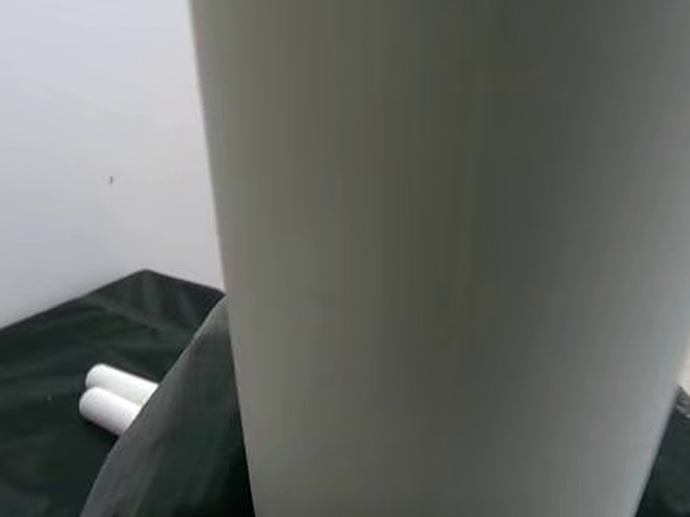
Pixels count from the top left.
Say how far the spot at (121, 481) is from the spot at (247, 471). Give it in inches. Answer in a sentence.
My estimate is 0.5 in.
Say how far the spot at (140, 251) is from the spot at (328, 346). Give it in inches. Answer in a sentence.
My estimate is 29.0 in.
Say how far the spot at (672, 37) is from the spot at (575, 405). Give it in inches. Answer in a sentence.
My estimate is 1.3 in.
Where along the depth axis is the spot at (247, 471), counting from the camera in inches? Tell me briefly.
2.5 in from the camera.
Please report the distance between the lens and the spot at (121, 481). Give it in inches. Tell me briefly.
Roughly 2.5 in.
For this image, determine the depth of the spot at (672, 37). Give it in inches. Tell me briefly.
Estimated at 1.8 in.
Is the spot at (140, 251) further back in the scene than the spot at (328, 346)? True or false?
True
